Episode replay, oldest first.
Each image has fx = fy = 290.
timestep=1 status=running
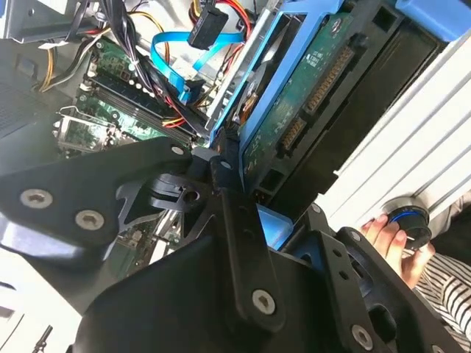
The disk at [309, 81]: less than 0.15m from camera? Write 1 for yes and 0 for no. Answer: 1
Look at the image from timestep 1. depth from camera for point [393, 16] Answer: 0.084m
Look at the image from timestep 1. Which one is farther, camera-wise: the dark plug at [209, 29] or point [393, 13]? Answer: The dark plug at [209, 29]
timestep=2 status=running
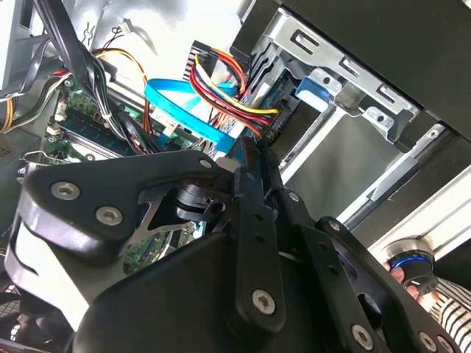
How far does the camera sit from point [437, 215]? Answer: 0.385m
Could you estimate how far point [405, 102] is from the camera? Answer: 0.134m
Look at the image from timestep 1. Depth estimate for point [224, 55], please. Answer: 0.340m
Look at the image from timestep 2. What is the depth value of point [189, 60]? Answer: 0.162m
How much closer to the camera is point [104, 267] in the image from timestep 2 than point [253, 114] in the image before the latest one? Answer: 0.081m
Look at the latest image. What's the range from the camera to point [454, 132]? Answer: 0.138m
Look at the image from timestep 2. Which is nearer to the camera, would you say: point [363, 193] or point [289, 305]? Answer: Point [289, 305]
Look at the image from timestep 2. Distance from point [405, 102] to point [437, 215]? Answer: 0.328m
